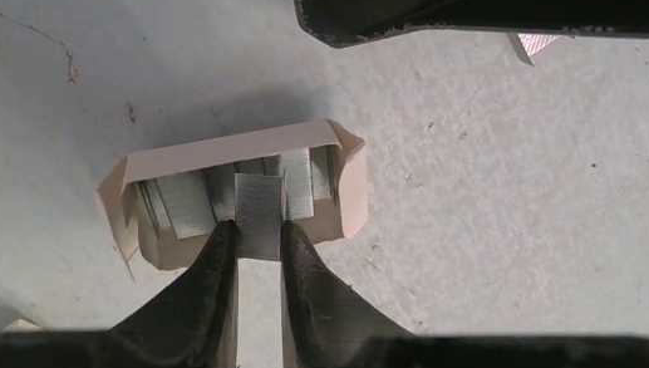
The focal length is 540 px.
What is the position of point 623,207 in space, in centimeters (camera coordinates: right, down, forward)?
(9.6, 0.7, 18.5)

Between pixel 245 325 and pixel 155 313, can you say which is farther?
pixel 245 325

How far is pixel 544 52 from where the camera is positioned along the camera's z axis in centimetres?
15.3

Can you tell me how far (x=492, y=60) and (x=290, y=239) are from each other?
7.5 centimetres

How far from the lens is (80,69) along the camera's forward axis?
0.422 feet

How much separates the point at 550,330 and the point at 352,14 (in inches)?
6.00

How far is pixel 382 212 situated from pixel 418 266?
2.6cm

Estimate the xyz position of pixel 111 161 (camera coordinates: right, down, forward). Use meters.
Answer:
(-0.058, -0.006, 0.142)

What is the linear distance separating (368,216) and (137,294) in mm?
75

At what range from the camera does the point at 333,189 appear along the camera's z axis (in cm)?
15.0

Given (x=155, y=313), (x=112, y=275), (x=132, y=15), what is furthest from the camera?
(x=112, y=275)

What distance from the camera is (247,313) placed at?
0.575 ft

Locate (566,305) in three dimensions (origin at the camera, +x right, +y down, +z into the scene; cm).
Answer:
(8.5, 4.3, 20.2)

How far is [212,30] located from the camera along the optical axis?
131 millimetres

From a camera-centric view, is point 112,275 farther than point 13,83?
Yes

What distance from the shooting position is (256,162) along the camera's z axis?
0.467 feet

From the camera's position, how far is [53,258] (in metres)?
0.15

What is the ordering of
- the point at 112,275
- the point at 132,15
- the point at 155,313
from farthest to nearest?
the point at 112,275 → the point at 132,15 → the point at 155,313

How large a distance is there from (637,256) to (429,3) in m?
0.14

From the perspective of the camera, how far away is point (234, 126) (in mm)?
144

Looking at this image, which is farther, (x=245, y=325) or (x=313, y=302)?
(x=245, y=325)

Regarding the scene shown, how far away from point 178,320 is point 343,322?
24 mm

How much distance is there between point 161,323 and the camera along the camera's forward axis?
0.251 ft
